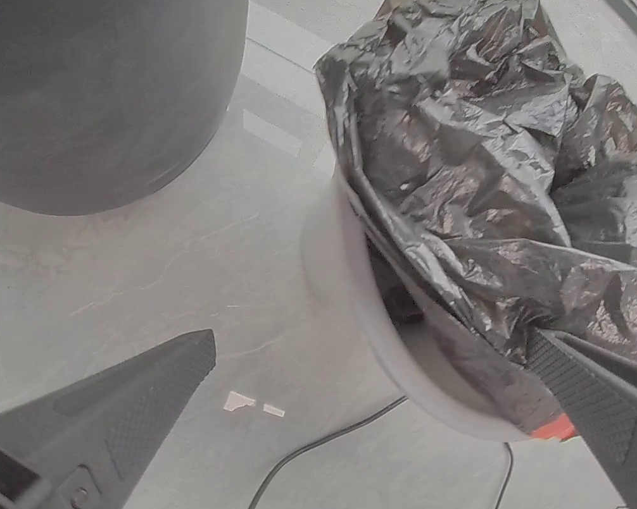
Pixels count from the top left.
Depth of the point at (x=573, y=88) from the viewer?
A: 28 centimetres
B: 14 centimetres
B
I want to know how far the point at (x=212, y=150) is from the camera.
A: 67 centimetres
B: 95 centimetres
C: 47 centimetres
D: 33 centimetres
D
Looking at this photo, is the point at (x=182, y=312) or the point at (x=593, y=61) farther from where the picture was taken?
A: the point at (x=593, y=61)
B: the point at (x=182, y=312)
A
